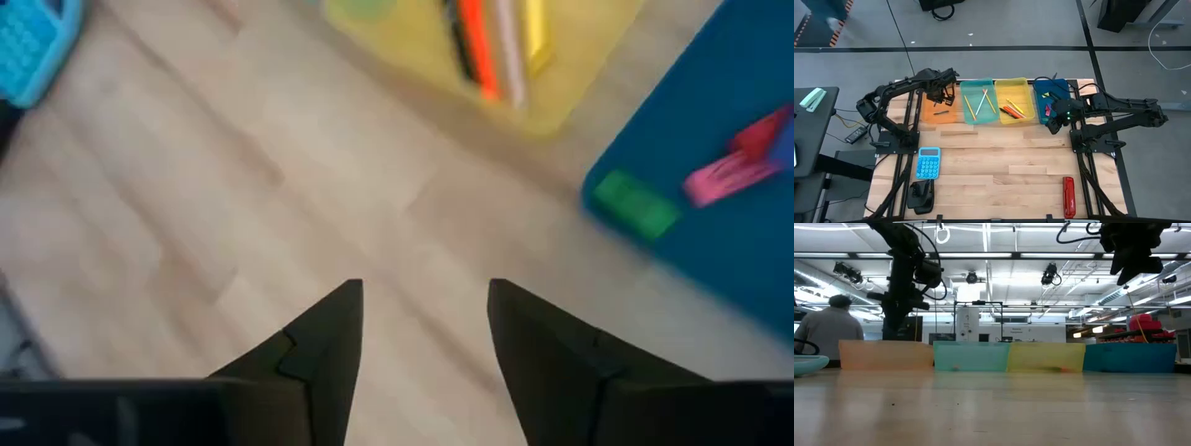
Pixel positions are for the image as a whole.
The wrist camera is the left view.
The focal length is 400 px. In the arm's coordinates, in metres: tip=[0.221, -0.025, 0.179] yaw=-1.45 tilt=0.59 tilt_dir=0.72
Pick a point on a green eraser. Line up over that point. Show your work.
Green eraser: at (635, 202)
Where the gripper would land: (505, 281)
Error right in the image ≈ 0.085 m
Error up in the image ≈ 0.051 m
Image right, in the arm's axes = (cos(yaw), sin(yaw)) = (cos(-1.45), sin(-1.45)) = (0.121, -0.993)
Image up, in the arm's axes = (-sin(yaw), cos(yaw)) = (0.993, 0.121)
Move = error right × image right + error up × image up = 0.085 × (0.121, -0.993) + 0.051 × (0.993, 0.121) = (0.061, -0.078) m
New position = tip + move = (0.221, -0.025) + (0.061, -0.078) = (0.282, -0.103) m
Distance to move = √(0.061² + (-0.078)²) = 0.099 m
Already lined up (within 0.02 m)? 0.099 ≥ 0.02, so no
